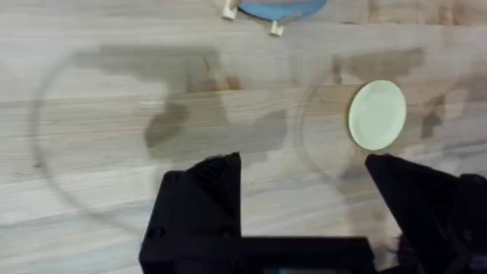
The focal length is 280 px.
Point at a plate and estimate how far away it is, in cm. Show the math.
Pixel: (377, 106)
Endpoints: (377, 81), (377, 149)
Apparent size = 149 - 81 = 68 px
Physical size ≈ 11.5 cm
Depth = focal length × physical size / apparent size = 280 × 11.5 / 68 = 47.4 cm
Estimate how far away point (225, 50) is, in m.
0.365
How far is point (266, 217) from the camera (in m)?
0.432
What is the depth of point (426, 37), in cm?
46.5
